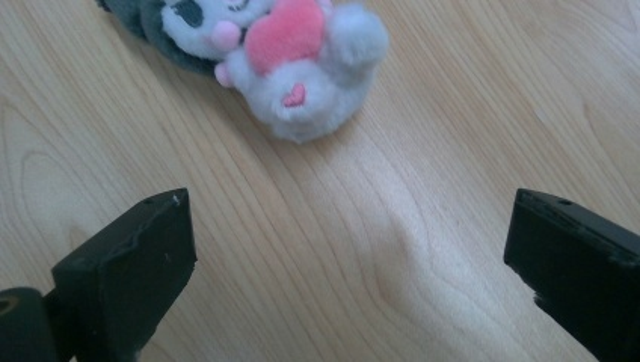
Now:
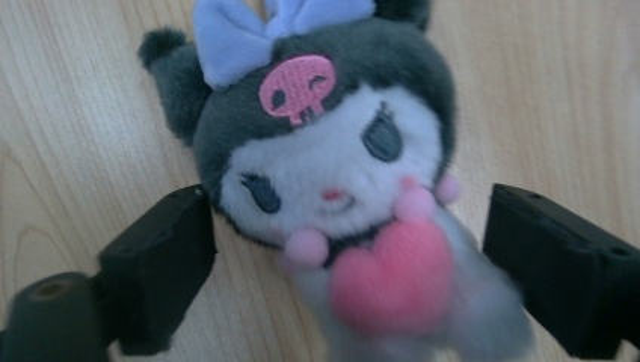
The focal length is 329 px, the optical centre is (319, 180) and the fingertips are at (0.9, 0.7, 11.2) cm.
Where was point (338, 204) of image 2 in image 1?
[239, 2]
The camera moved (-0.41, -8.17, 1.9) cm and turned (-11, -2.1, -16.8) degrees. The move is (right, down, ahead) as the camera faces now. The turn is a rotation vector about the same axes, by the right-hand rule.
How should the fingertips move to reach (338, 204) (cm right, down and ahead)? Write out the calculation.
In image 1: (239, 2)
Lens distortion: small
Without the rotation = (239, 2) rotated by (11, 2.1, 16.8) degrees = (313, -105)
Shift in y = -105 - 204 = -309 px
Pixels from centre = -105 - 180 = -285 px
Depth = (focal length * move down - pixels from centre * move ahead) / shift = (329 * (-8.17) - (-285) * 1.9) / (-309) = (-2687.93 - (-541.5)) / (-309) = -2146.43 / (-309) = 6.9 cm
Right of the camera = (x - centre x) * depth / focal length = (338 - 319) * 6.9 / 329 = 0.4 cm
Down from the camera = (y - centre y) * depth / focal length = (204 - 180) * 6.9 / 329 = 0.5 cm
Offset = (right, down, depth) - fingertips = (0.4, 0.5, 6.9) - (0.9, 0.7, 11.2) = (-0.5, -0.2, -4.3) cm
Is that point where the fingertips would close? maybe
